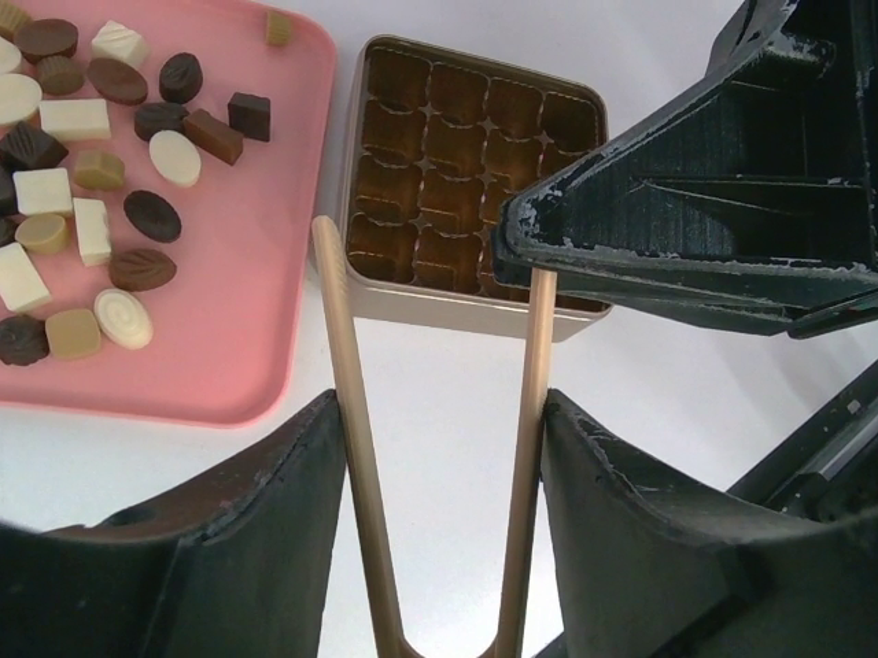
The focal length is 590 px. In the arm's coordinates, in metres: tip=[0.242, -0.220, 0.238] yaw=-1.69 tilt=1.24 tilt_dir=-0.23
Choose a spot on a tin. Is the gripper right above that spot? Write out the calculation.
Tin: pixel (453, 306)
Where the gripper would land: (334, 482)
Gap right in the picture ≈ 0.061 m
Gap up in the picture ≈ 0.104 m
Picture right, in the arm's axes = (cos(yaw), sin(yaw)) = (cos(-1.69), sin(-1.69)) = (-0.119, -0.993)
Picture up, in the arm's axes = (-sin(yaw), cos(yaw)) = (0.993, -0.119)
Move = gap right · picture right + gap up · picture up = 0.061 · (-0.119, -0.993) + 0.104 · (0.993, -0.119) = (0.096, -0.073) m
Target = tip + move = (0.242, -0.220) + (0.096, -0.073) = (0.338, -0.293) m
Distance to move = √(0.096² + (-0.073)²) = 0.121 m
Lined up (within 0.02 m)? 0.121 ≥ 0.02, so no
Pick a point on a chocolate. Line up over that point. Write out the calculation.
Chocolate: pixel (41, 193)
Where the gripper would land: (334, 482)
Gap right in the picture ≈ -0.180 m
Gap up in the picture ≈ 0.156 m
Picture right, in the arm's axes = (cos(yaw), sin(yaw)) = (cos(-1.69), sin(-1.69)) = (-0.119, -0.993)
Picture up, in the arm's axes = (-sin(yaw), cos(yaw)) = (0.993, -0.119)
Move = gap right · picture right + gap up · picture up = -0.180 · (-0.119, -0.993) + 0.156 · (0.993, -0.119) = (0.176, 0.160) m
Target = tip + move = (0.242, -0.220) + (0.176, 0.160) = (0.418, -0.060) m
Distance to move = √(0.176² + 0.160²) = 0.238 m
Lined up before the move (within 0.02 m)? 0.238 ≥ 0.02, so no
